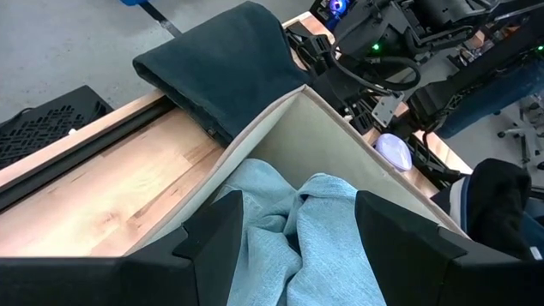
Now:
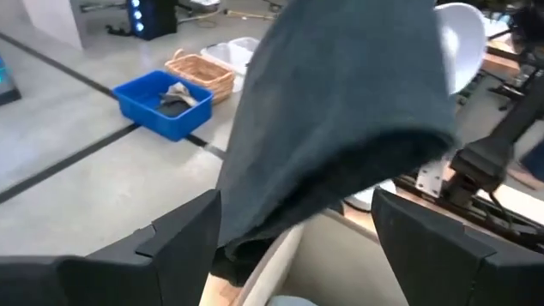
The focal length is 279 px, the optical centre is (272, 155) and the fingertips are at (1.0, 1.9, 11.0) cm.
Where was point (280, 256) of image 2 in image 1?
[261, 129]
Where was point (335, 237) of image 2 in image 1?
[312, 121]
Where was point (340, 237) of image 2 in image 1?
[316, 122]
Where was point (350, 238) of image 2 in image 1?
[325, 124]
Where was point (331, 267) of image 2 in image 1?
[299, 146]
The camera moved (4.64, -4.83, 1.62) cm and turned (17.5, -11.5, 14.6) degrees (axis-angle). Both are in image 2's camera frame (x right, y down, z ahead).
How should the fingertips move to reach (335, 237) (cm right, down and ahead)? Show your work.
Match in image 1: (312, 121)
Lens distortion: small
Without the rotation = (312, 121) rotated by (-17.5, 11.5, -14.6) degrees = (372, 190)
Shift in y = 190 - 237 = -47 px
Pixels from centre = 190 - 155 = 35 px
Depth = (focal length * move down - pixels from centre * move ahead) / shift = (279 * (-4.83) - 35 * 1.62) / (-47) = (-1347.57 - 56.7) / (-47) = -1404.27 / (-47) = 29.9 cm
Right of the camera = (x - centre x) * depth / focal length = (335 - 272) * 29.9 / 279 = 6.8 cm
Down from the camera = (y - centre y) * depth / focal length = (237 - 155) * 29.9 / 279 = 8.8 cm
From the fingertips = (right, down, depth) - fingertips = (6.8, 8.8, 29.9) - (1.0, 1.9, 11.0) = (5.8, 6.9, 18.9) cm
If I closed now, would that point be between the fingertips? no
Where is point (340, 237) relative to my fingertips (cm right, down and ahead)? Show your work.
Match in image 1: (316, 122)
Lens distortion: small
Without the rotation = (316, 122) rotated by (-17.5, 11.5, -14.6) degrees = (377, 190)
Shift in y = 190 - 237 = -47 px
Pixels from centre = 190 - 155 = 35 px
Depth = (focal length * move down - pixels from centre * move ahead) / shift = (279 * (-4.83) - 35 * 1.62) / (-47) = (-1347.57 - 56.7) / (-47) = -1404.27 / (-47) = 29.9 cm
Right of the camera = (x - centre x) * depth / focal length = (340 - 272) * 29.9 / 279 = 7.3 cm
Down from the camera = (y - centre y) * depth / focal length = (237 - 155) * 29.9 / 279 = 8.8 cm
From the fingertips = (right, down, depth) - fingertips = (7.3, 8.8, 29.9) - (1.0, 1.9, 11.0) = (6.3, 6.9, 18.9) cm
If I closed now, would that point be between the fingertips? no
